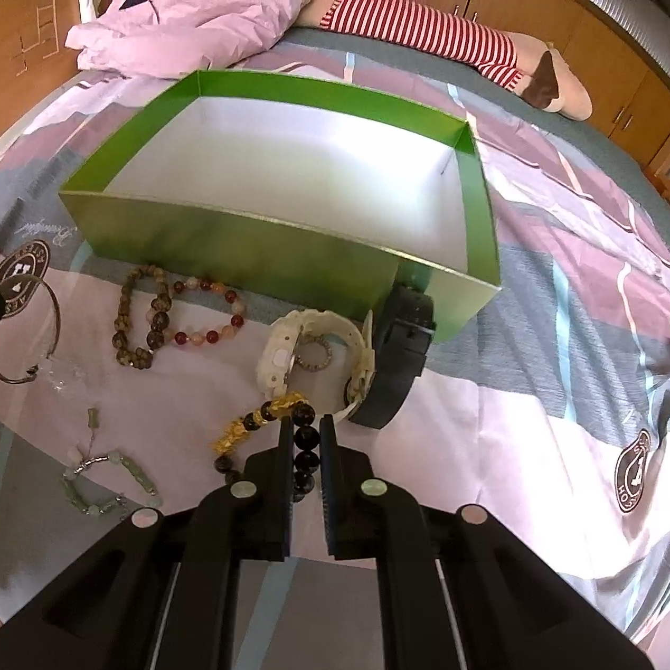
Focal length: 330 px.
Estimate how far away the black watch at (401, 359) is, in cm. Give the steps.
Real size: about 2.3 cm
Edges: (375, 352), (424, 366)
Size in pixels = sqrt((424 - 375)^2 + (366 - 352)^2) = 51 px
Distance from the camera = focal length * real size / size in pixels = 330 * 2.3 / 51 = 14.9 cm
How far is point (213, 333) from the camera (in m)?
0.191
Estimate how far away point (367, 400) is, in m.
0.151
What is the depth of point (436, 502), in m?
0.165
